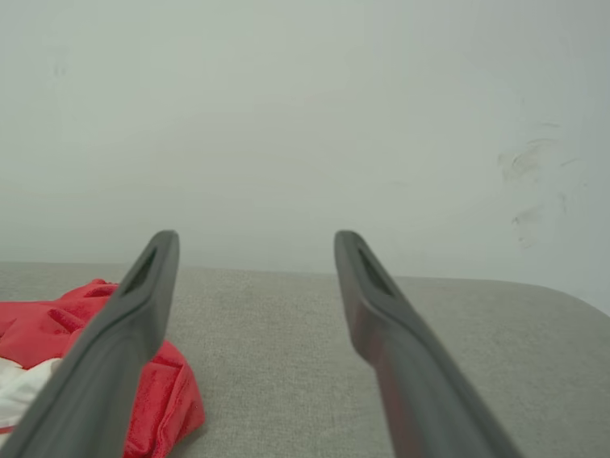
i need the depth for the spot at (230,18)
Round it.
Approx. 0.57 m
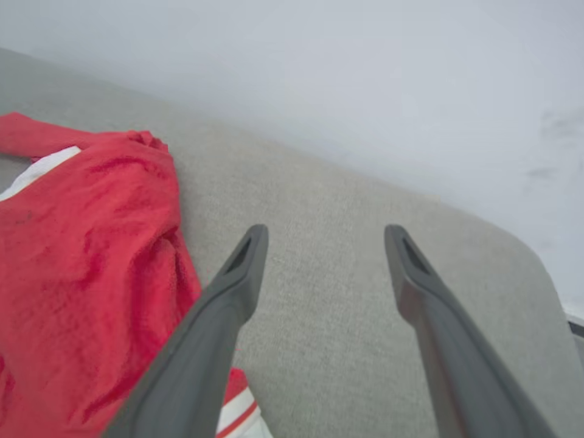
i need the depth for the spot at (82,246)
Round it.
Approx. 0.22 m
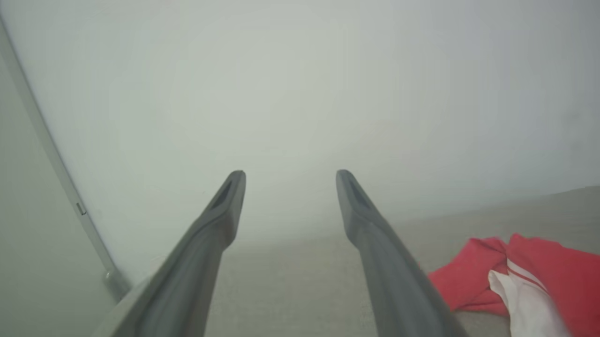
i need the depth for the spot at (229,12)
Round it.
Approx. 0.51 m
